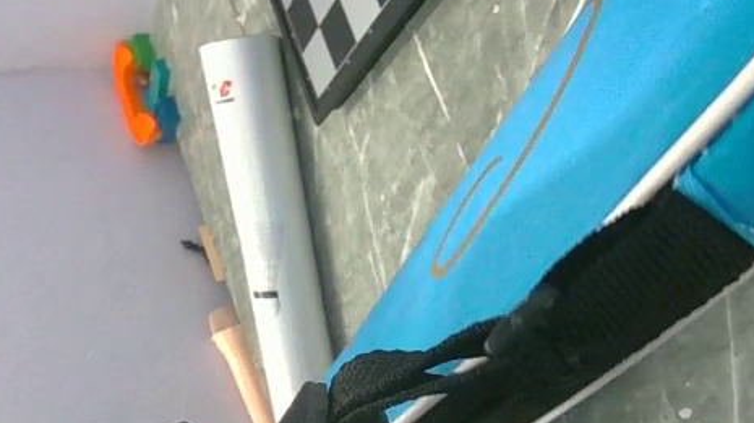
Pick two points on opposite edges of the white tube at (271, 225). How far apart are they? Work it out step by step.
Real span ≈ 5.9 cm
Edge pixels: (238, 232), (307, 218)
Span in pixels = √((307 - 238)² + (232 - 218)²) = 70 px
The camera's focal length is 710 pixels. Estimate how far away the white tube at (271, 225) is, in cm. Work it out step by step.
Depth = focal length × real span / span in pixels = 710 × 5.9 / 70 = 59.8 cm
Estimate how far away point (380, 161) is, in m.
0.504
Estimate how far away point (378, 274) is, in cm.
54.8
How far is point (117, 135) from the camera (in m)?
0.915
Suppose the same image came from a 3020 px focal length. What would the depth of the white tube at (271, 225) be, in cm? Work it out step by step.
Depth = focal length × real span / span in pixels = 3020 × 5.9 / 70 = 254.5 cm
